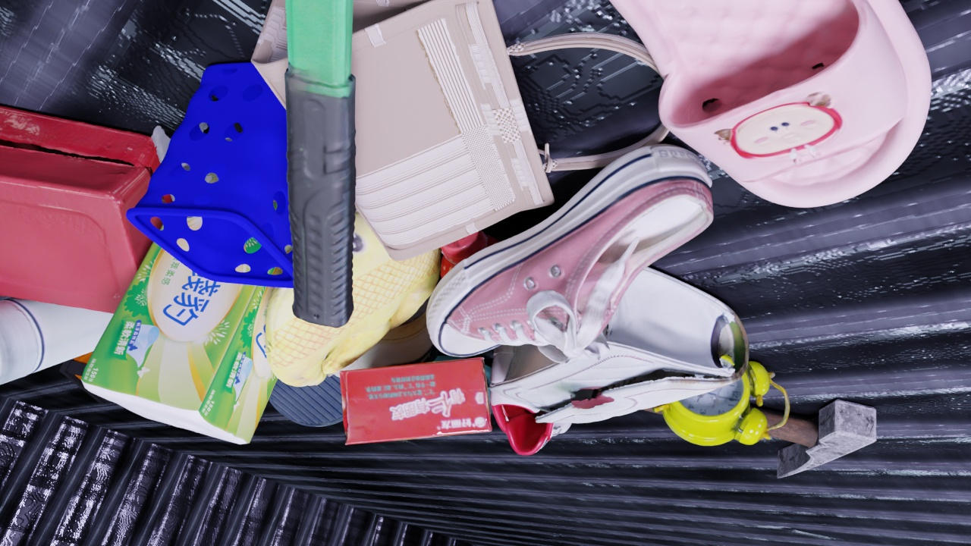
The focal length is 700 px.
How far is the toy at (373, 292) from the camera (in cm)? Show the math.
Edge pixels: (286, 384), (435, 250)
Actual size parallel to the image plane ≈ 15.1 cm
Apparent size = √((435 − 286)² + (384 − 250)²) = 200 px
Distance = focal length × actual size / apparent size = 700 × 15.1 / 200 = 52.9 cm
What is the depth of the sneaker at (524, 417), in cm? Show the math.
Edge pixels: (502, 347), (533, 454)
Actual size parallel to the image plane ≈ 12.7 cm
Apparent size = √((533 − 502)² + (454 − 347)²) = 111 px
Distance = focal length × actual size / apparent size = 700 × 12.7 / 111 = 80.1 cm
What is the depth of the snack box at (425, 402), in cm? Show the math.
Edge pixels: (342, 408), (488, 394)
Actual size parallel to the image plane ≈ 13.4 cm
Apparent size = √((488 − 342)² + (408 − 394)²) = 147 px
Distance = focal length × actual size / apparent size = 700 × 13.4 / 147 = 63.8 cm
